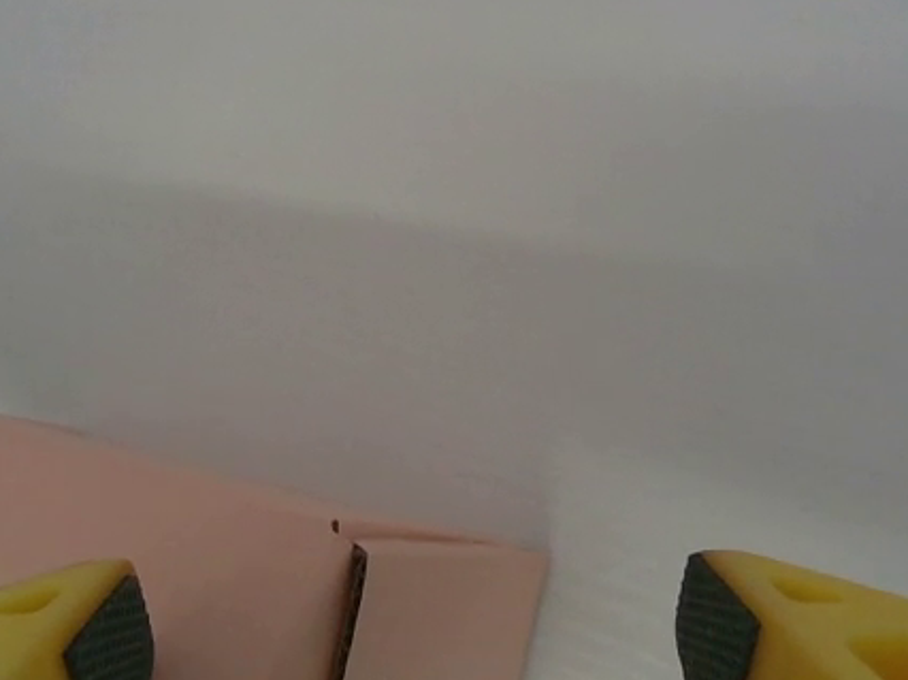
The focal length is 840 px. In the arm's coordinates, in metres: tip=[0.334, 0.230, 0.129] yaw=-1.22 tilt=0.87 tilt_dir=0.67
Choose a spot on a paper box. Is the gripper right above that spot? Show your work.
Paper box: pixel (342, 646)
Going straight down, the gripper lands at: (584, 592)
Offset right in the picture ≈ -0.016 m
Offset up in the picture ≈ -0.006 m
Picture right, in the arm's axes = (cos(yaw), sin(yaw)) = (cos(-1.22), sin(-1.22)) = (0.344, -0.939)
Picture up, in the arm's axes = (-sin(yaw), cos(yaw)) = (0.939, 0.344)
Move = offset right × picture right + offset up × picture up = -0.016 × (0.344, -0.939) + (-0.006) × (0.939, 0.344) = (-0.011, 0.013) m
Target = tip + move = (0.334, 0.230) + (-0.011, 0.013) = (0.323, 0.243) m
Length of the move = √((-0.011)² + 0.013²) = 0.017 m
Lined up (within 0.02 m)? 0.017 < 0.02, so yes
